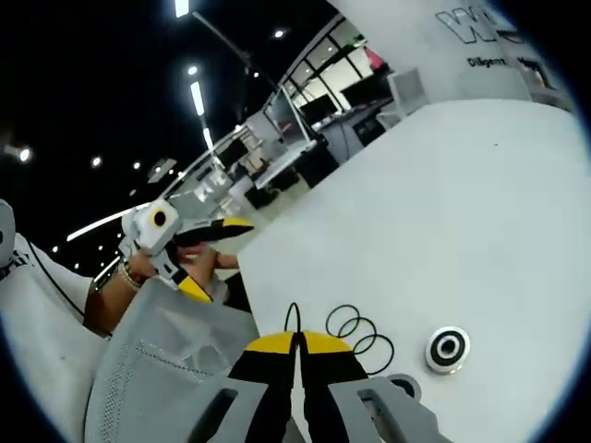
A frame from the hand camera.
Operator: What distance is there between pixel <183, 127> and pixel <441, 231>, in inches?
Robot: 189 inches.
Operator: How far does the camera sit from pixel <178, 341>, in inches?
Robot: 8 inches.
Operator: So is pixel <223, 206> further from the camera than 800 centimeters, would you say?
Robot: No.
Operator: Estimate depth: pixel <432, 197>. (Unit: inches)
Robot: 10 inches.
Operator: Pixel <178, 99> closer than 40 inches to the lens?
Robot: No.
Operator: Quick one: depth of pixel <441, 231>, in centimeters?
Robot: 21 centimeters.
